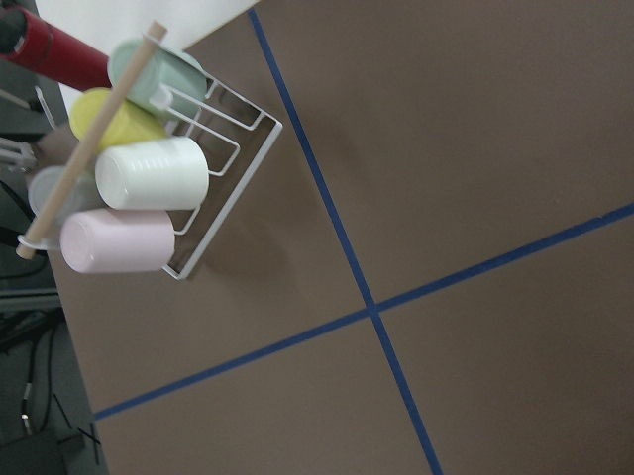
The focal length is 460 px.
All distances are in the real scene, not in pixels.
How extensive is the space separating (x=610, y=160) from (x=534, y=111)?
0.083m

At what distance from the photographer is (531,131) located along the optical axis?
44.9cm

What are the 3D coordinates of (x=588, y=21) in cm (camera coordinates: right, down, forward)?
(25.9, -20.9, 43.7)

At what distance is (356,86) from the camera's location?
50.8 cm

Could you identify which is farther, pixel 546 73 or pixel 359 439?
pixel 359 439

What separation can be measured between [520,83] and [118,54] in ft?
1.251

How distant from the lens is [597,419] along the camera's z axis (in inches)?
16.49

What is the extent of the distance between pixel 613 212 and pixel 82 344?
2.083ft

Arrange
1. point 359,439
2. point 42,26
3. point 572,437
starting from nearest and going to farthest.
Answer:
point 572,437, point 359,439, point 42,26

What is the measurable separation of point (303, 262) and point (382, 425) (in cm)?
19.1

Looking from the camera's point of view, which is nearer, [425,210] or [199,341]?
[425,210]

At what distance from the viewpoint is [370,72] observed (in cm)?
50.3

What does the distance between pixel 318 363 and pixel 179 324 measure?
183mm

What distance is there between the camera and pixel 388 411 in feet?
1.572

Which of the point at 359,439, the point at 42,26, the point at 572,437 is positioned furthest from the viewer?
the point at 42,26

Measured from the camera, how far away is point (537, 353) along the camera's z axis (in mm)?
437

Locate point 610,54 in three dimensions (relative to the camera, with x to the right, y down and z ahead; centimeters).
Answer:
(27.5, -17.4, 43.0)

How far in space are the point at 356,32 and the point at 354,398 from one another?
1.315ft

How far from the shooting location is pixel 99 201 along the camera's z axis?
1.449 ft

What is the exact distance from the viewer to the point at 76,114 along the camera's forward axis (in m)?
0.426

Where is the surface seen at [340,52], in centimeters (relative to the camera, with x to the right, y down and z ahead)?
(2.5, -21.0, 51.6)

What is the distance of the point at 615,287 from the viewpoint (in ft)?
1.376

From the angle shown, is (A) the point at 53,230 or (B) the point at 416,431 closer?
(A) the point at 53,230
